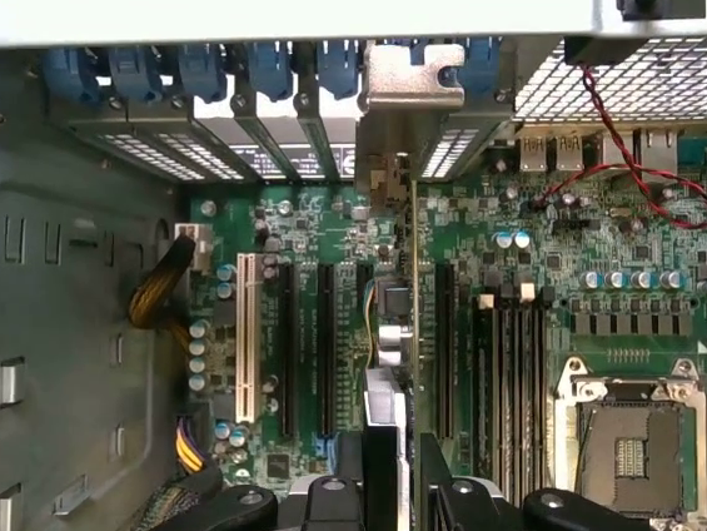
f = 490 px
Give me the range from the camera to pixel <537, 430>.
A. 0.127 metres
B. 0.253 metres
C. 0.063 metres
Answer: B.
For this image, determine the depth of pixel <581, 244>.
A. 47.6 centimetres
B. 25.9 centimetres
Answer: B.
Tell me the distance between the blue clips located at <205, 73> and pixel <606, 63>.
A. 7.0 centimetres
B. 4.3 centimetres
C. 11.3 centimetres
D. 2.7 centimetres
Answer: C.
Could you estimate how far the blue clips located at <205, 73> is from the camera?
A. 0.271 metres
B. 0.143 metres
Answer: B.
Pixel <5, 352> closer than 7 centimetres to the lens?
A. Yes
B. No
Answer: B.
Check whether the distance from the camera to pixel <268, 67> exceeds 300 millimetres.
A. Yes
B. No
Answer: B.
